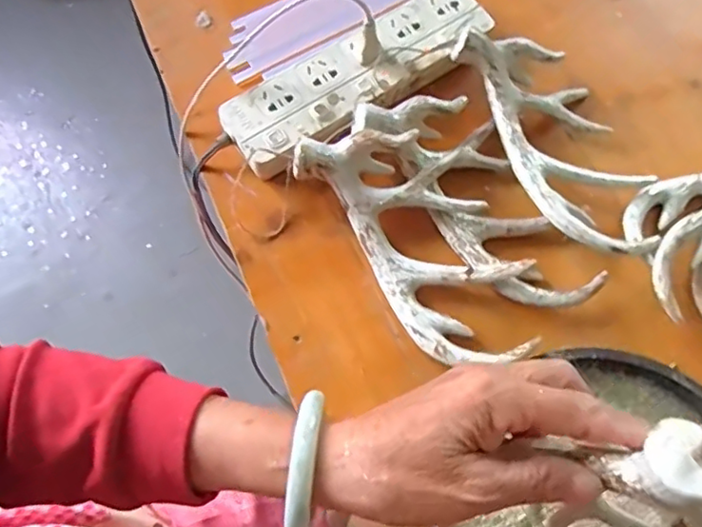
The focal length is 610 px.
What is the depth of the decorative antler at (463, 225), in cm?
49.4
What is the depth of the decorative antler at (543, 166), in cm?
50.9
